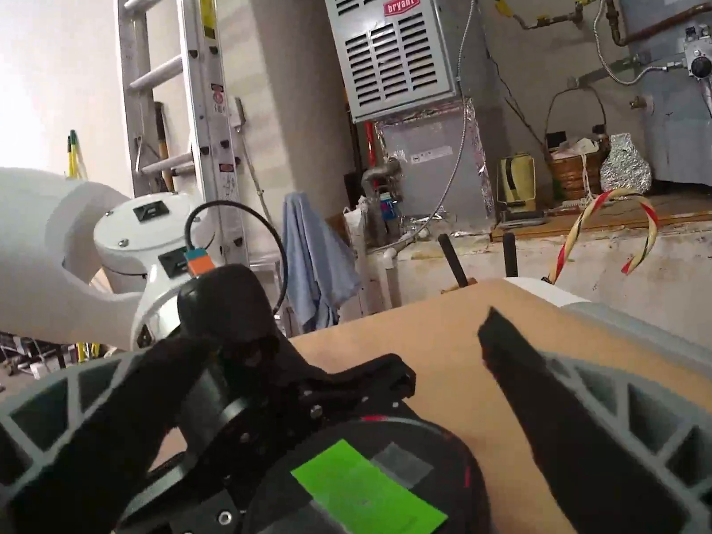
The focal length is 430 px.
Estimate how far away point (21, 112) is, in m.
2.41
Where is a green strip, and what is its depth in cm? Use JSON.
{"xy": [388, 520], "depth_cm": 10.9}
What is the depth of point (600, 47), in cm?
147.0
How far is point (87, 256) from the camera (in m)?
0.28
